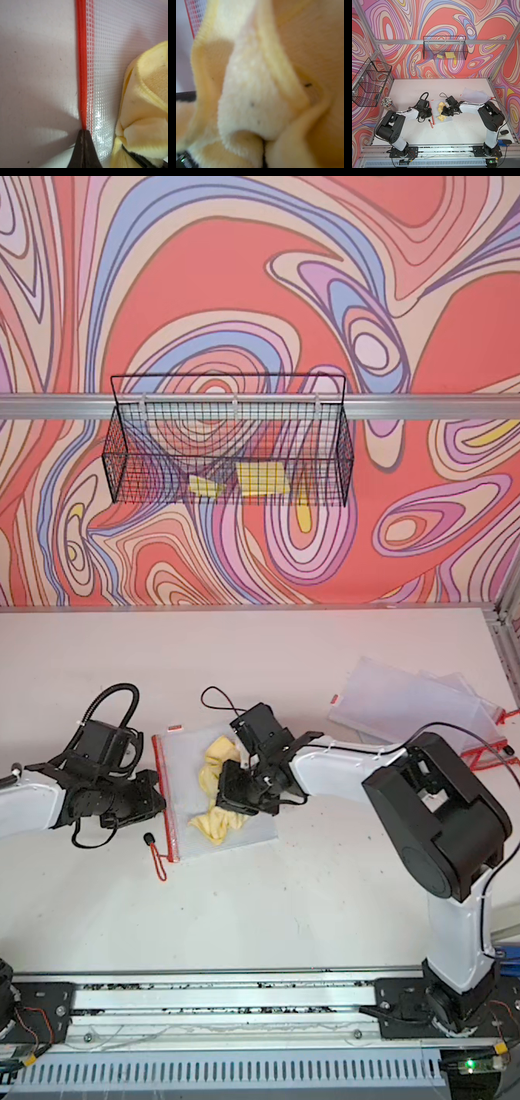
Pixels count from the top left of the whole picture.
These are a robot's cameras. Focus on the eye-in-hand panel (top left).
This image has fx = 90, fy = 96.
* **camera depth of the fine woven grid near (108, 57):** 9.6 cm.
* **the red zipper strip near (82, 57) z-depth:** 8.3 cm.
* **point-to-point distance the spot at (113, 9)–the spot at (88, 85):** 7.1 cm.
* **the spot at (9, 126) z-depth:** 6.5 cm.
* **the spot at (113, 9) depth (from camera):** 8.7 cm.
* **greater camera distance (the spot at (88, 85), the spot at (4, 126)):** The spot at (88, 85).
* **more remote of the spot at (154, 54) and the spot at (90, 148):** The spot at (154, 54).
